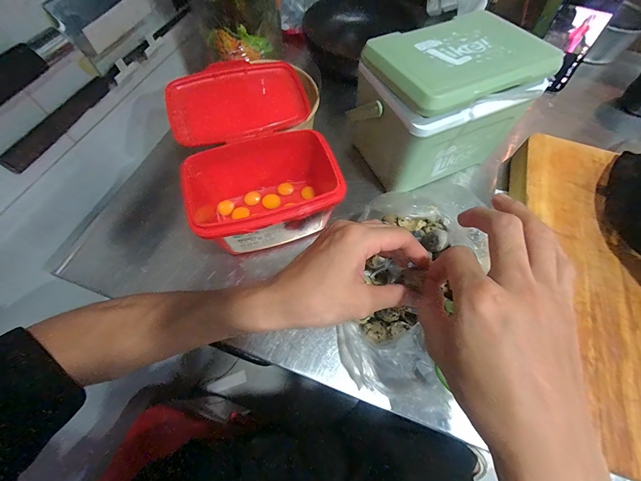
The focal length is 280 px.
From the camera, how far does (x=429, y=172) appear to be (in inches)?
14.52

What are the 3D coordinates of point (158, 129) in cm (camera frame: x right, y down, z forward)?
(-25.7, -17.6, 45.2)

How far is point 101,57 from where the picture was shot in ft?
1.06

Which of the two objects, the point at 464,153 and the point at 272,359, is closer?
the point at 272,359

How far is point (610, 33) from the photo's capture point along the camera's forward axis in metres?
0.51

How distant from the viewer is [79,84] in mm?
320

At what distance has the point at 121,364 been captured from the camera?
27.0cm

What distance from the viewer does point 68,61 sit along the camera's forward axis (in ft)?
0.98

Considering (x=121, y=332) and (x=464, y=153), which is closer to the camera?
(x=121, y=332)

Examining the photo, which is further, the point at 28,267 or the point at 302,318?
the point at 28,267

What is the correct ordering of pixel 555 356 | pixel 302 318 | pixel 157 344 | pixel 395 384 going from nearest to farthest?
pixel 555 356
pixel 302 318
pixel 157 344
pixel 395 384

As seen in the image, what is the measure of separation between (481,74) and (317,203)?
195 millimetres

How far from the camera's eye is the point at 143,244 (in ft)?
1.52

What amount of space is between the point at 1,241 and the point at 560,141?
0.70 metres

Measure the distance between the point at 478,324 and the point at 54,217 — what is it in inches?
18.44

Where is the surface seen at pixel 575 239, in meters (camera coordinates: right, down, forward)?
(0.290, -0.001, 0.324)

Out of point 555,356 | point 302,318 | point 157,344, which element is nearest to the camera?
point 555,356

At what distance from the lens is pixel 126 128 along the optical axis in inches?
15.88

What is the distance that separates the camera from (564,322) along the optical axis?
0.17 meters

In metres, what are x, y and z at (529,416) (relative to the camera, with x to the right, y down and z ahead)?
(0.110, 0.093, 0.151)

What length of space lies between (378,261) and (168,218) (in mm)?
357

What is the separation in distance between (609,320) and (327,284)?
0.29 m

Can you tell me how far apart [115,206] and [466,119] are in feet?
1.54
